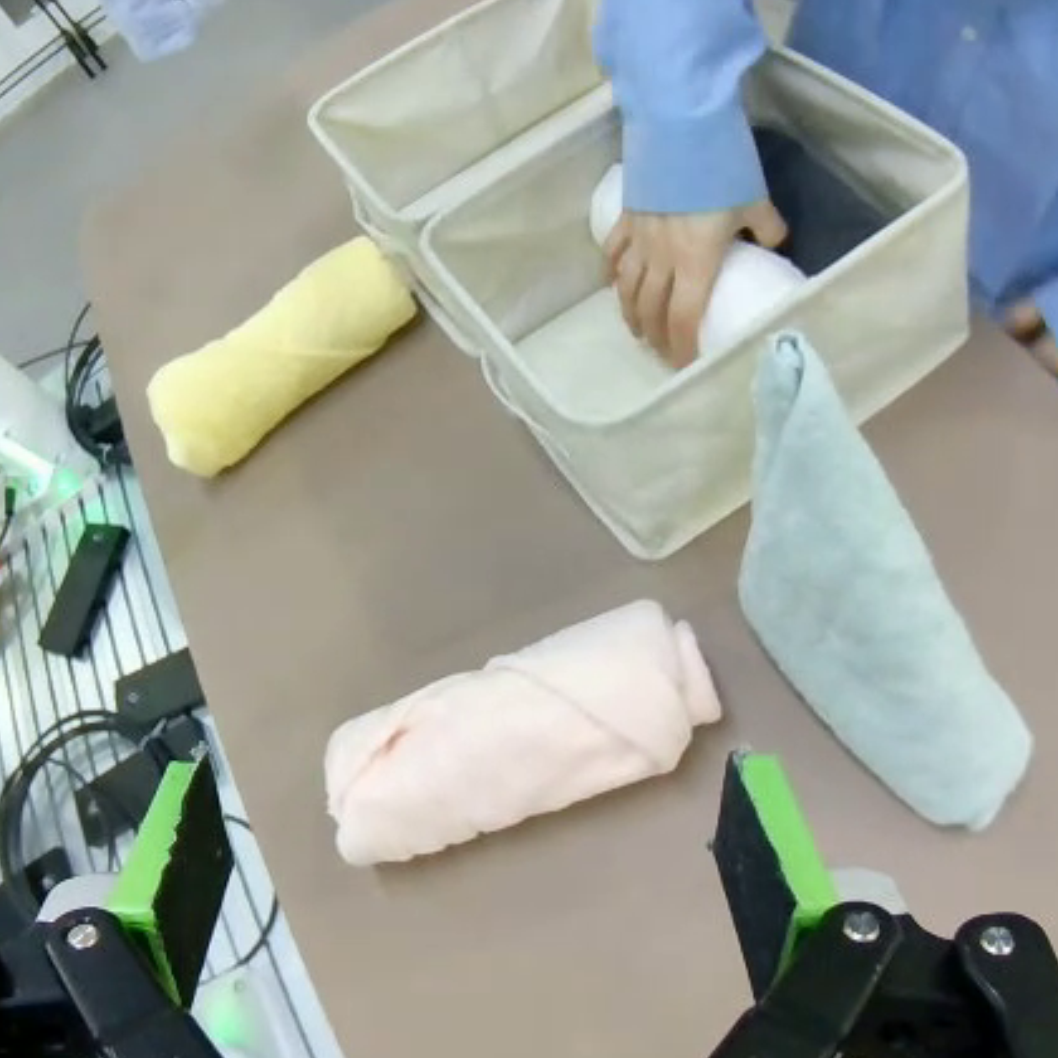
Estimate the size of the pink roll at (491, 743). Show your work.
Physical size ~ 21.4 cm
Edges: (327, 804), (706, 666)
Apparent size = sqrt((706 - 327)**2 + (804 - 666)**2) = 403 px
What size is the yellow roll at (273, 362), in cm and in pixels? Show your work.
Physical size ~ 21.5 cm
Edges: (165, 438), (397, 277)
Apparent size = sqrt((397 - 165)**2 + (438 - 277)**2) = 282 px
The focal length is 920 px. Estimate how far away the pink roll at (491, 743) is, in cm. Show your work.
Distance from the camera = focal length * physical size / apparent size = 920 * 21.4 / 403 = 48.9 cm
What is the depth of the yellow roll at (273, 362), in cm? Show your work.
Distance from the camera = focal length * physical size / apparent size = 920 * 21.5 / 282 = 70.1 cm
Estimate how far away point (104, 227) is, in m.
1.005
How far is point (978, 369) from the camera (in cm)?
51.9
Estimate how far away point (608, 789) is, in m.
0.493
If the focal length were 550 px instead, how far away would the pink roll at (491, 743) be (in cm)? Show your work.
Distance from the camera = focal length * physical size / apparent size = 550 * 21.4 / 403 = 29.2 cm
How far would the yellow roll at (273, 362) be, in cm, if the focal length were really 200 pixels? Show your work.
Distance from the camera = focal length * physical size / apparent size = 200 * 21.5 / 282 = 15.2 cm
